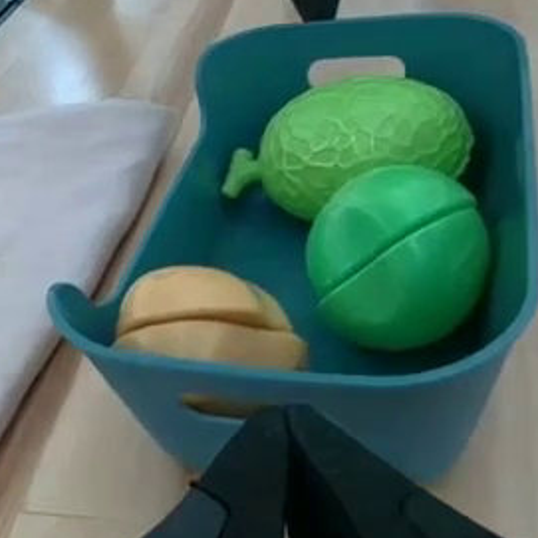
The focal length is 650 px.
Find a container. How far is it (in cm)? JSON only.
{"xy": [405, 398], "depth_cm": 11.7}
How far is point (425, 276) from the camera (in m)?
0.158
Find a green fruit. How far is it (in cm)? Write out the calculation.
Position in the image: (366, 122)
Edge pixels: (227, 178), (462, 110)
Size in pixels = √((462 - 227)² + (178 - 110)²) = 245 px
Actual size ≈ 8.1 cm
Depth = focal length × actual size / size in pixels = 650 × 8.1 / 245 = 21.5 cm
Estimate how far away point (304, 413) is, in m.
0.101
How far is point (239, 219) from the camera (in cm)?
23.8
